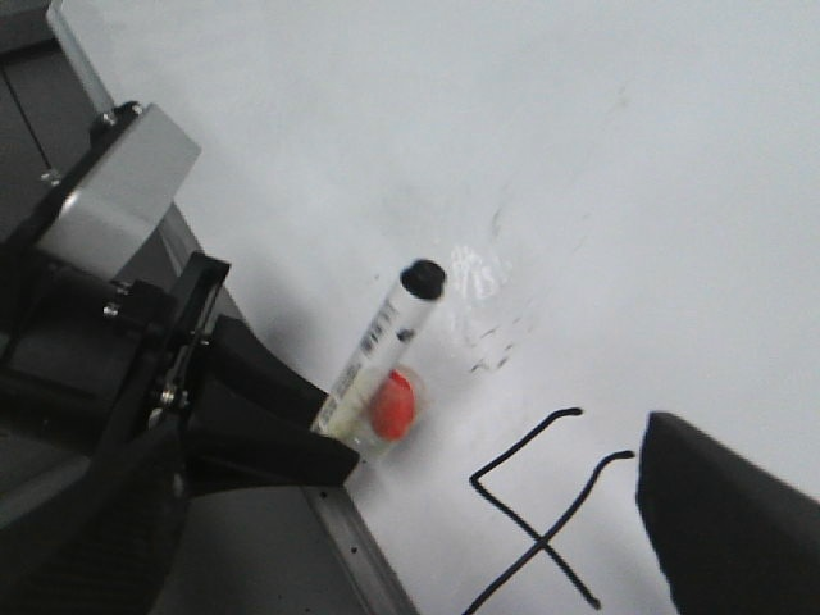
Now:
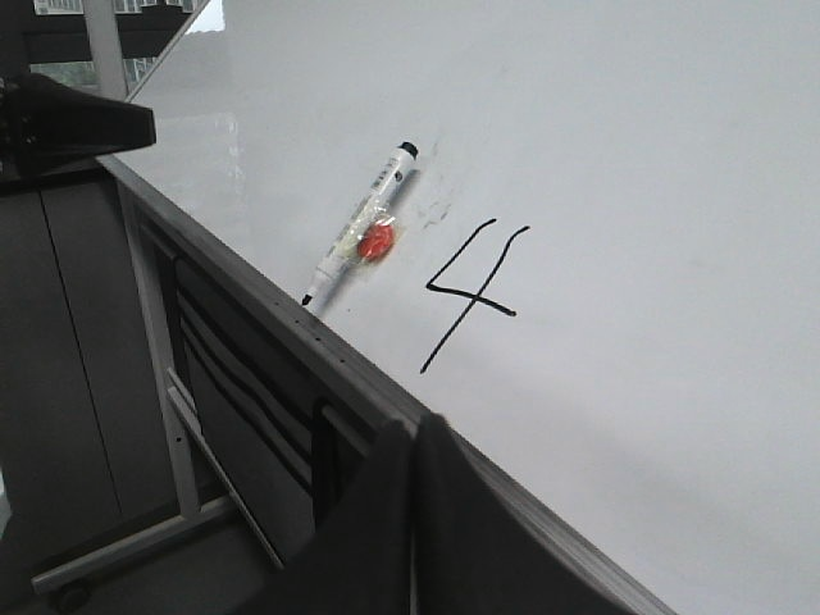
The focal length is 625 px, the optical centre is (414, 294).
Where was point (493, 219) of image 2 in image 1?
[577, 410]
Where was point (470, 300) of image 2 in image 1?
[534, 543]
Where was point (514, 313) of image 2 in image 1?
[597, 603]
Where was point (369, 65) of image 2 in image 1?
[402, 16]
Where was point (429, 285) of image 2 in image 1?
[476, 480]
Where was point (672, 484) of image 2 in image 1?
out of view
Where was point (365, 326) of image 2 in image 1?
[387, 499]
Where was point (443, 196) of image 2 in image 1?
[503, 325]
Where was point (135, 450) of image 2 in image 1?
hidden
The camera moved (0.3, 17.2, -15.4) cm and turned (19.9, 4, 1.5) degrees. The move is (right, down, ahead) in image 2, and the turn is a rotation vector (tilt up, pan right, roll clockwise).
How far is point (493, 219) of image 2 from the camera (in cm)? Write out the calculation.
In image 1: (577, 410)
Lens distortion: small
With the camera's turn undone = (577, 410) rotated by (-19.9, -4, -1.5) degrees = (556, 652)
Shift in y = 652 - 219 = 433 px
Pixels from centre = 652 - 294 = 358 px
Depth = (focal length × move down - pixels from centre × move ahead) / shift = (625 × 17.2 - 358 × (-15.4)) / 433 = (10750 - (-5513.2)) / 433 = 16263.2 / 433 = 37.6 cm
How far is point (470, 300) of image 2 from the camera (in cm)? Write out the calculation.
In image 1: (534, 543)
Lens distortion: small
With the camera's turn undone = (534, 543) rotated by (-19.9, -4, -1.5) degrees = (523, 839)
Shift in y = 839 - 300 = 539 px
Pixels from centre = 839 - 294 = 545 px
Depth = (focal length × move down - pixels from centre × move ahead) / shift = (625 × 17.2 - 545 × (-15.4)) / 539 = (10750 - (-8393)) / 539 = 19143 / 539 = 35.5 cm
